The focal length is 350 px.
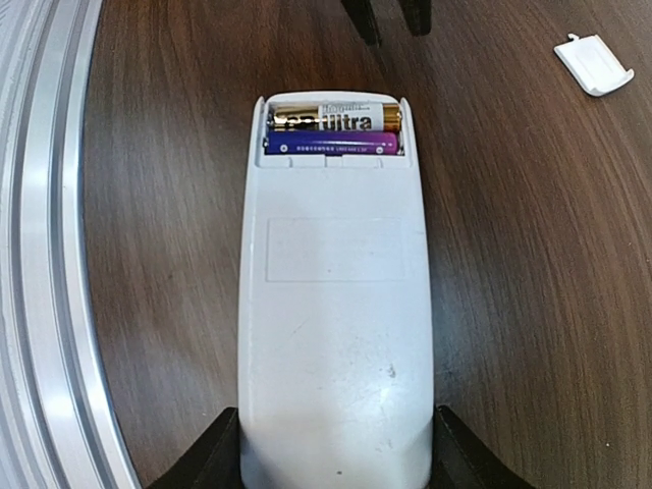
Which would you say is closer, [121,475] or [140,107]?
[121,475]

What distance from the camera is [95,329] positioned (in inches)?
4.30

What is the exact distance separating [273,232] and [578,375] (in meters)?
0.129

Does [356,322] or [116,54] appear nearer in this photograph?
[356,322]

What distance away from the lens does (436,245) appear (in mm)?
117

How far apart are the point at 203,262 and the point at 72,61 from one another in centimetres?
14.4

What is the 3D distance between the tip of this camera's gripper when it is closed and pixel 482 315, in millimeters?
63

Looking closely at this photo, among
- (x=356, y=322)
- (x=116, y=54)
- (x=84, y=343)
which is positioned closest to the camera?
(x=356, y=322)

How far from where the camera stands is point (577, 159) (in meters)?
0.124

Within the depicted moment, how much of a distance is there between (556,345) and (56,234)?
21.0 cm

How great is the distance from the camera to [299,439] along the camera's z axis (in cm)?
7.9

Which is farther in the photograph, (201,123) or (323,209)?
(201,123)

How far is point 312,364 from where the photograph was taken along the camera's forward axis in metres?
0.084

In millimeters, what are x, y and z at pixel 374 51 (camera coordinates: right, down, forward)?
(18, -82, 132)

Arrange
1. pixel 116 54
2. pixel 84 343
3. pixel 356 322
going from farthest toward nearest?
pixel 116 54
pixel 84 343
pixel 356 322

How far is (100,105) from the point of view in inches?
5.01

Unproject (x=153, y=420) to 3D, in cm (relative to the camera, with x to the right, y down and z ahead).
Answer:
(-6.5, 6.5, 10.4)

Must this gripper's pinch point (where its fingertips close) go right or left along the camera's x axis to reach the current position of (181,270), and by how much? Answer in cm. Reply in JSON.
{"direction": "left", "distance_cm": 5.4}

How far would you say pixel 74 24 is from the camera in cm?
13.9

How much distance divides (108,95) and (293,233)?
12.1 centimetres

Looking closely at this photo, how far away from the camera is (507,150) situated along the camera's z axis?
0.124 m

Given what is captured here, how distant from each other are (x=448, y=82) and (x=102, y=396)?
19.0 cm

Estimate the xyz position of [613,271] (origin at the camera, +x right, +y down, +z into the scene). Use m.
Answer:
(0.123, 0.013, 0.115)

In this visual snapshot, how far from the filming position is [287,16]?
0.445ft

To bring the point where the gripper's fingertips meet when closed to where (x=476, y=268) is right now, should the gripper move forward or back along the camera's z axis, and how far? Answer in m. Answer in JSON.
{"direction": "forward", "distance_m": 0.023}

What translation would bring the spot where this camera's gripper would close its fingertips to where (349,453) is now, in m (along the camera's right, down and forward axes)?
(0.003, 0.000, -0.014)

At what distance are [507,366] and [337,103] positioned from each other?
0.361 ft
